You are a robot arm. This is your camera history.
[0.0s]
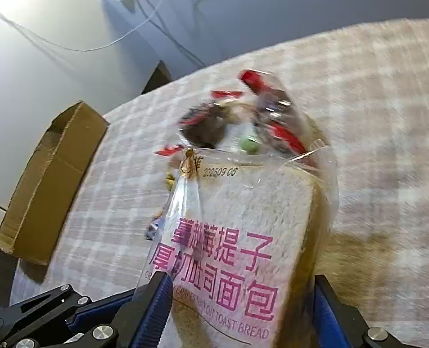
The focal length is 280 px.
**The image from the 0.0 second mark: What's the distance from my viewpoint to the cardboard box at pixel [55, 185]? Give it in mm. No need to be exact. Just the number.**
348

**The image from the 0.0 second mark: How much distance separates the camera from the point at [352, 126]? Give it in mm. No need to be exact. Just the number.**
180

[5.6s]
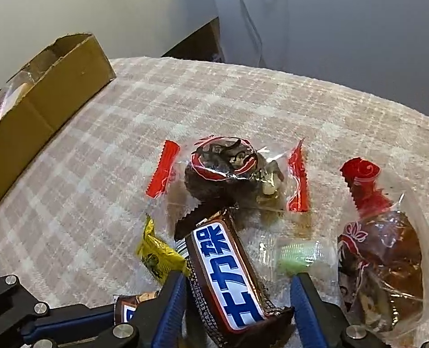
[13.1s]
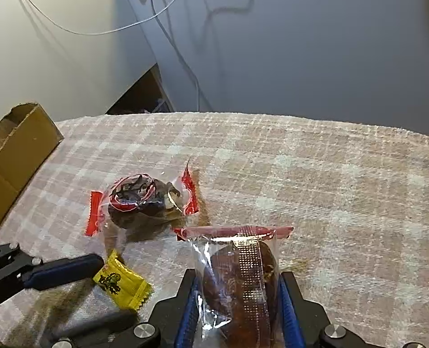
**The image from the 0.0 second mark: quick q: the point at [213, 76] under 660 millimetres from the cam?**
Yes

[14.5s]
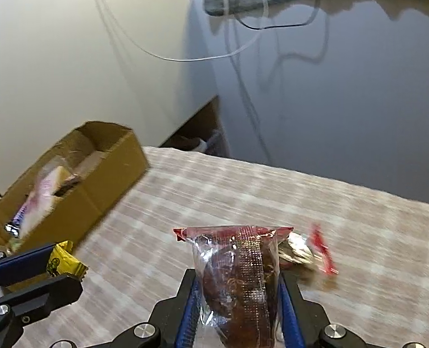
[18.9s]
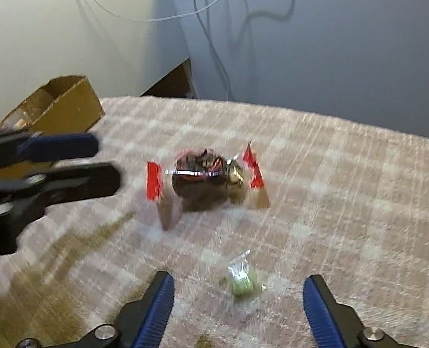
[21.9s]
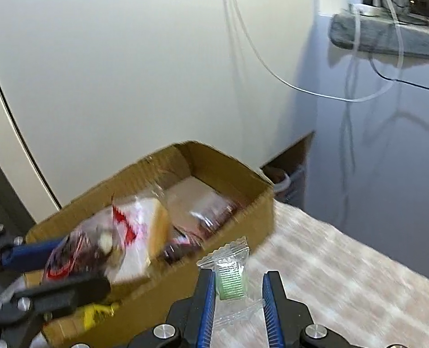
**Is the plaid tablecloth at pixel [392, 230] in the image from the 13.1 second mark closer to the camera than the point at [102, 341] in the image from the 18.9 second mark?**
No

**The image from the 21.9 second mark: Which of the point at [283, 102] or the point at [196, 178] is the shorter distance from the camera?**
point at [196, 178]

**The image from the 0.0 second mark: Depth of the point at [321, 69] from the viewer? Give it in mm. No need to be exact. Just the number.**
229

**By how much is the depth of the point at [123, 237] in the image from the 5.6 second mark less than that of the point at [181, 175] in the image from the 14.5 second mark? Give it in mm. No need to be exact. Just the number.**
184

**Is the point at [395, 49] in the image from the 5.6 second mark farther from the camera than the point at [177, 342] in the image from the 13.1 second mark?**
Yes

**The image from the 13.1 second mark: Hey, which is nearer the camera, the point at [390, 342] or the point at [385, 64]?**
point at [390, 342]

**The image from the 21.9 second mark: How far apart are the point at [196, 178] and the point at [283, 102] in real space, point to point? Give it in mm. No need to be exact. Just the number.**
313

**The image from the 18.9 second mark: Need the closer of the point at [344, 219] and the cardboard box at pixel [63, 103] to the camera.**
point at [344, 219]

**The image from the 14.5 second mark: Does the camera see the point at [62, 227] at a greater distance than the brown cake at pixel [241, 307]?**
Yes

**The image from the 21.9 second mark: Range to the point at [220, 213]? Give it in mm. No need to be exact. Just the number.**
282

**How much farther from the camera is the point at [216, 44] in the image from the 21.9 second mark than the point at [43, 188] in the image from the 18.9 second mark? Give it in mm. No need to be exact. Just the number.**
308

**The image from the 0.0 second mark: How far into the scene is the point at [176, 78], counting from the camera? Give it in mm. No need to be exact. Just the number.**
920

